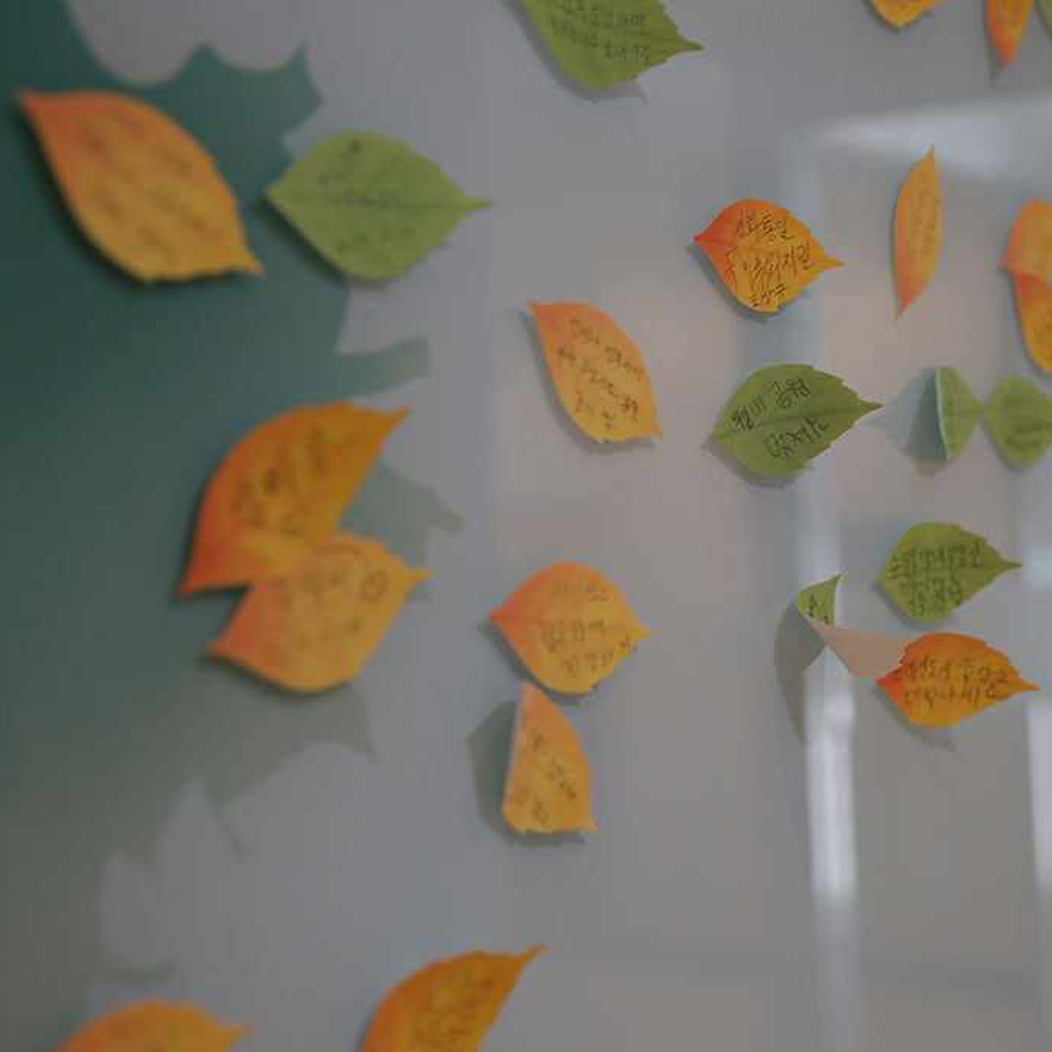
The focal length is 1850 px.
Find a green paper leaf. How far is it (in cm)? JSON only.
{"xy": [369, 204], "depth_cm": 60.7}
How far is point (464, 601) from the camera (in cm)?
63.9
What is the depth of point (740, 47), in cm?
77.1
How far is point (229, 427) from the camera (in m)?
0.57
